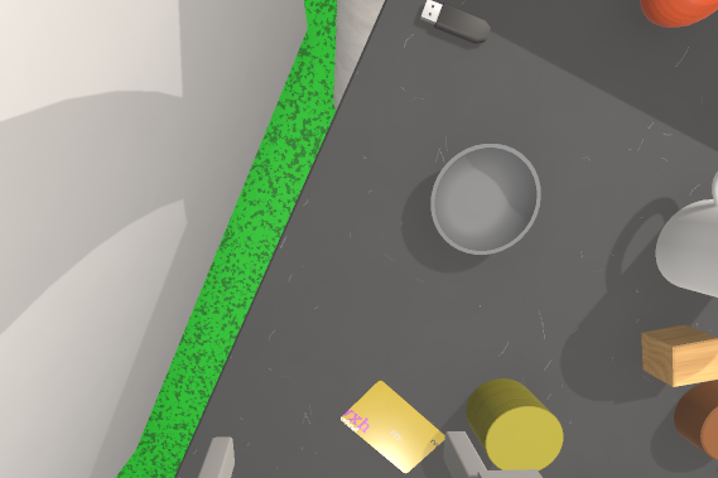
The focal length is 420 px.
sideways offset of the bowl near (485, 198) from fingertips:
Right 0.128m.
the cylinder near (514, 425) lateral side vs the fingertips:
Right.
sideways move to the cylinder near (704, 418):
Right 0.315m.
